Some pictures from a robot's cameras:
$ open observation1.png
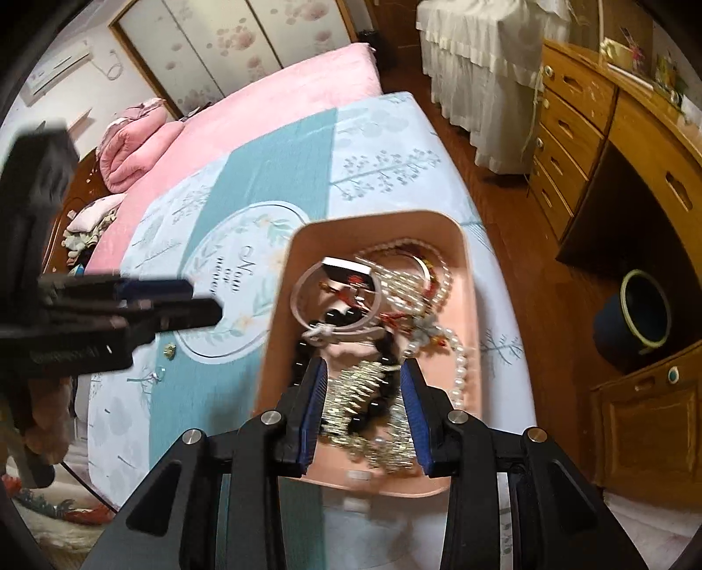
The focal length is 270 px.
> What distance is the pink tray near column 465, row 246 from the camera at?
about 15.7 centimeters
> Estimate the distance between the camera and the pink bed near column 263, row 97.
about 100.7 centimeters
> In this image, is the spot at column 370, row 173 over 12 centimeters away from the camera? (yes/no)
yes
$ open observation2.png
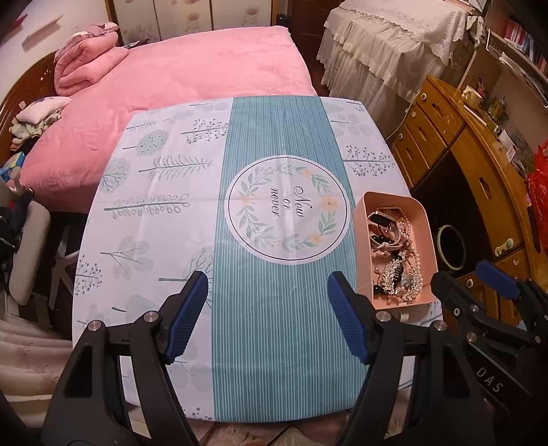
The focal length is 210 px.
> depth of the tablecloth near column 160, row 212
about 32.4 centimeters
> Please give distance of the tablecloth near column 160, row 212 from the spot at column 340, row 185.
about 31.8 centimeters
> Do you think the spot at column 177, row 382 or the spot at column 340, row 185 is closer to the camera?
the spot at column 177, row 382
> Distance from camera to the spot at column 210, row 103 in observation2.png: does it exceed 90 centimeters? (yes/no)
no
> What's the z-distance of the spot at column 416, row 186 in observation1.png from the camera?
about 25.3 centimeters
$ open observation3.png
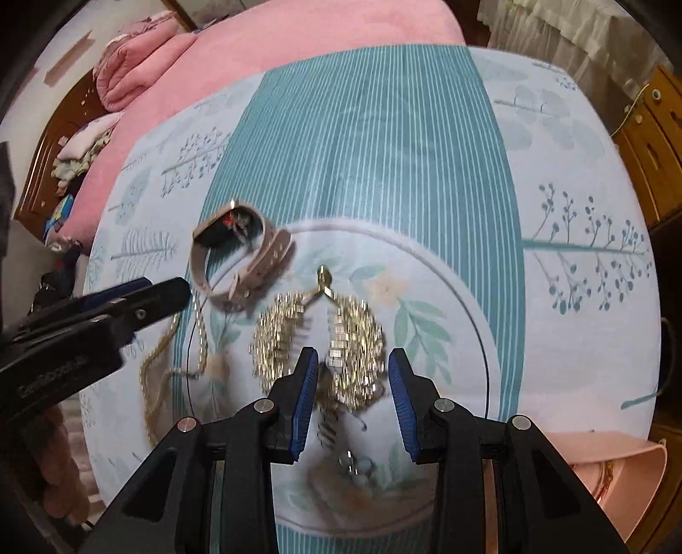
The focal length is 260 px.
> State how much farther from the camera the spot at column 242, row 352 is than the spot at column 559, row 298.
about 3.6 centimeters
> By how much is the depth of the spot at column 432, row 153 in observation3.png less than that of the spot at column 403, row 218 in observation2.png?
18.5 centimeters
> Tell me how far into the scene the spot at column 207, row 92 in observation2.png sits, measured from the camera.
about 70.0 centimeters
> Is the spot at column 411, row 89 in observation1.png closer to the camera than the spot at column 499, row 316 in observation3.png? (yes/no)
no
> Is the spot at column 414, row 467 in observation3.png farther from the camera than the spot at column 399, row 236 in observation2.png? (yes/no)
no
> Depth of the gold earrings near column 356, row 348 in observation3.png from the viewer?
about 13.1 centimeters
